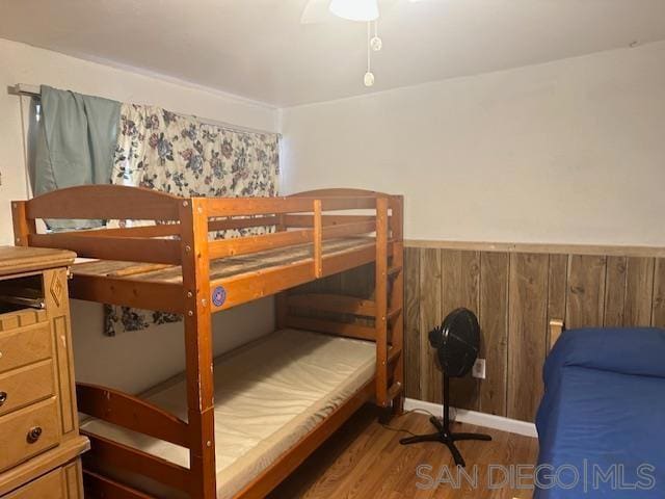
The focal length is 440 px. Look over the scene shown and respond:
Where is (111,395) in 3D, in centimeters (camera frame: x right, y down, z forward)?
(-82, 54, 165)

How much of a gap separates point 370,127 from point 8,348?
249cm

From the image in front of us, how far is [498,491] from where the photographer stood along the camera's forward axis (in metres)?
2.28

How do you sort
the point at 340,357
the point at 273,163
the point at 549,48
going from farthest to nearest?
the point at 273,163
the point at 340,357
the point at 549,48

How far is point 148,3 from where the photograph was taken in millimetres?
1655

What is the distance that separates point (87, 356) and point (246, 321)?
116cm

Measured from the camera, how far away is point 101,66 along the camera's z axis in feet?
7.45

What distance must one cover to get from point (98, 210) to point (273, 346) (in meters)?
1.75

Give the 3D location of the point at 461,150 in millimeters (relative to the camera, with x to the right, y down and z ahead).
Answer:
(832, -638, 2842)

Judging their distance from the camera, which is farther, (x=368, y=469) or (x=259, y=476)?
(x=368, y=469)

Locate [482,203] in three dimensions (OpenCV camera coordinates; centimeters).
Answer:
(95, -29, 280)

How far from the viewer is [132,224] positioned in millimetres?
2385

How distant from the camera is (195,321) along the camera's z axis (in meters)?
1.40

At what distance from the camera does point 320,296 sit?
325 centimetres

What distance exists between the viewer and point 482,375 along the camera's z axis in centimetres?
290

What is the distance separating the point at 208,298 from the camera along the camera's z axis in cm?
143

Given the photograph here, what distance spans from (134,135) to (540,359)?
2.67 m

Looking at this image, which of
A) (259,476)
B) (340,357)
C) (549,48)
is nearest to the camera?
(259,476)

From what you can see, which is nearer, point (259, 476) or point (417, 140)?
point (259, 476)

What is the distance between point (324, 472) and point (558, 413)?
132cm

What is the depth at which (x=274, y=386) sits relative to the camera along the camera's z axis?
2408mm

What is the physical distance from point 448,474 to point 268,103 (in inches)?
108
